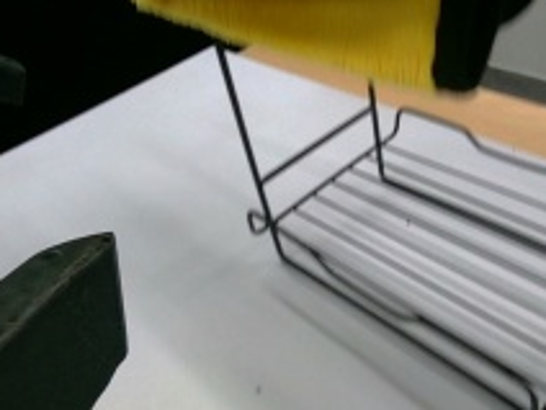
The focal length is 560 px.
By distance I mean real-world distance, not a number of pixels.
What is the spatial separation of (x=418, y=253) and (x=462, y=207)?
0.172ft

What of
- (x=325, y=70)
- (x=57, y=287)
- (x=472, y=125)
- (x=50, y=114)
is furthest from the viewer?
(x=50, y=114)

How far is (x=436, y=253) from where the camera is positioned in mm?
349

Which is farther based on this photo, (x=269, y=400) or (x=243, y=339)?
(x=243, y=339)

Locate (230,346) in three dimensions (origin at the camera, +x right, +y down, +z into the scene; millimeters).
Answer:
(-24, 83, 331)

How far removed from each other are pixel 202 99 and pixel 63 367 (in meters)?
0.54

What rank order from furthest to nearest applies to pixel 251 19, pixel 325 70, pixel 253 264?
pixel 325 70 → pixel 253 264 → pixel 251 19

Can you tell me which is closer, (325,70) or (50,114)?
(325,70)

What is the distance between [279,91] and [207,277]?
0.25 m

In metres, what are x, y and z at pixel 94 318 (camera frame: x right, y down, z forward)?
(-0.026, 0.016, 0.083)

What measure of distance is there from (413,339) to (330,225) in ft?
0.38

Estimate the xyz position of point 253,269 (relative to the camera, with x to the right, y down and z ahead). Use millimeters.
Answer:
(-12, 43, 378)

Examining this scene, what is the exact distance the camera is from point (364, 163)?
0.44m

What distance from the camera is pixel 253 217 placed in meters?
0.42

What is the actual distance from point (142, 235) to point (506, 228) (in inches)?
10.32

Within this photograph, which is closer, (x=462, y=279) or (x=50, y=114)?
(x=462, y=279)

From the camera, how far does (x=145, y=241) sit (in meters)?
0.43

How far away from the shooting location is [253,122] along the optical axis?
1.742 ft

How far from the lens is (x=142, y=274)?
39.9 cm

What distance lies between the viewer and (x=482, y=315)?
11.99 inches

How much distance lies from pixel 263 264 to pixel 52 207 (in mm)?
213

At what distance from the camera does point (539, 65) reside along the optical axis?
1.49 meters

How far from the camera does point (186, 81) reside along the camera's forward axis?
2.086 ft
